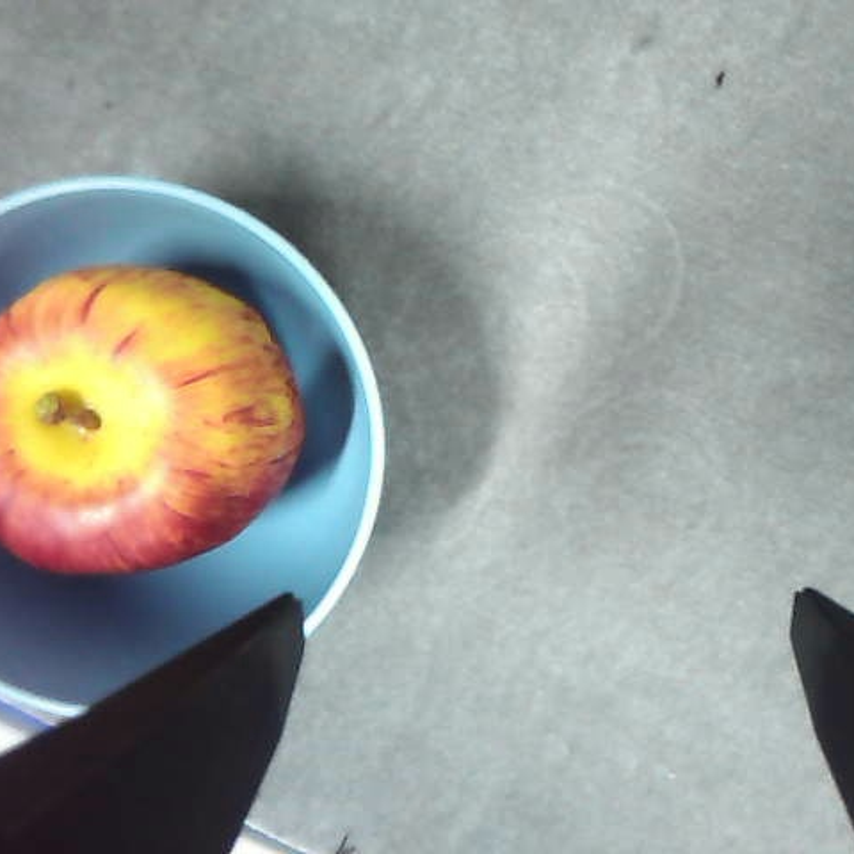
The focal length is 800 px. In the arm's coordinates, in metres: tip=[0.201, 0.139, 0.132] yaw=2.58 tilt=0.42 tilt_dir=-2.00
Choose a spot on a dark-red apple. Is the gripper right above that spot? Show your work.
Dark-red apple: pixel (125, 417)
Spot straight below the gripper: (571, 543)
Error right in the image ~ -0.093 m
Error up in the image ~ 0.033 m
Image right, in the arm's axes = (cos(yaw), sin(yaw)) = (cos(2.58), sin(2.58)) = (-0.846, 0.533)
Image up, in the arm's axes = (-sin(yaw), cos(yaw)) = (-0.533, -0.846)
Move = error right * image right + error up * image up = -0.093 * (-0.846, 0.533) + 0.033 * (-0.533, -0.846) = (0.061, -0.077) m
Target = tip + move = (0.201, 0.139) + (0.061, -0.077) = (0.262, 0.062) m
Length of the move = sqrt(0.061**2 + (-0.077)**2) = 0.098 m
Lined up (within 0.02 m)? 0.098 >= 0.02, so no
